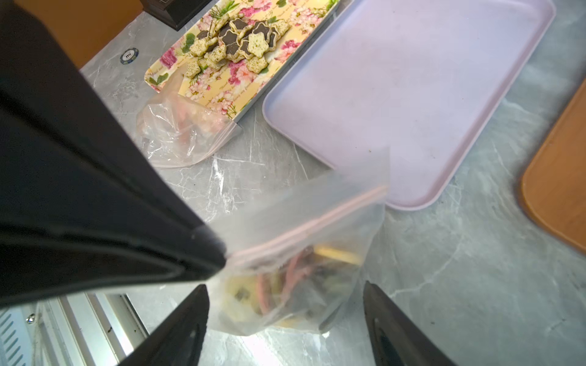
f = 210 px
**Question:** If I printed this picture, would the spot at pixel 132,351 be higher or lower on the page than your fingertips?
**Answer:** lower

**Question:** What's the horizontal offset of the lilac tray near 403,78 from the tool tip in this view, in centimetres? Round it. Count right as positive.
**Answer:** 14

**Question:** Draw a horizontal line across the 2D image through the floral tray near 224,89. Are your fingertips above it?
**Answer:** no

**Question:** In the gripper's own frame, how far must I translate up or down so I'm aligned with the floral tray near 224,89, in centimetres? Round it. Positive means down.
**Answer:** -6

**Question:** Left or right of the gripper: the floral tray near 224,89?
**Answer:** left

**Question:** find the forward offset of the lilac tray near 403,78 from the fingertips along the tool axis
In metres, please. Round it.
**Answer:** 0.21

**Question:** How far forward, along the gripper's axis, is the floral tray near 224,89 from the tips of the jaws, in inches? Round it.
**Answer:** 11

